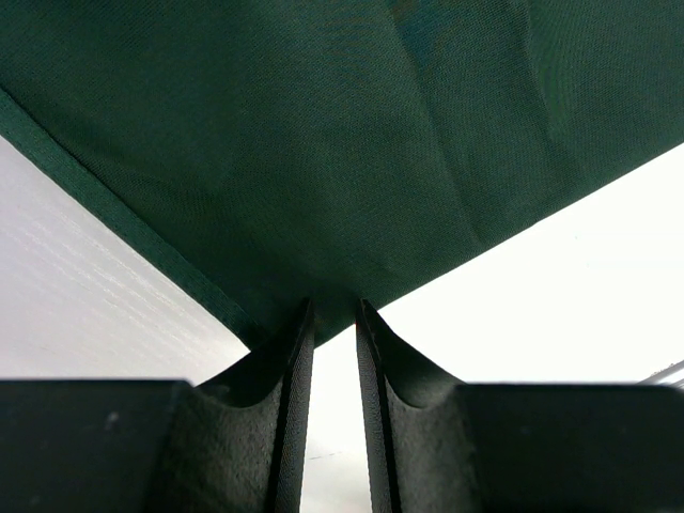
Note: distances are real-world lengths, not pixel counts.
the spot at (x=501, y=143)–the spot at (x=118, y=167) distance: 111mm
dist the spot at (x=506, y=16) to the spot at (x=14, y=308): 171mm
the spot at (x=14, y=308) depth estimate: 135mm
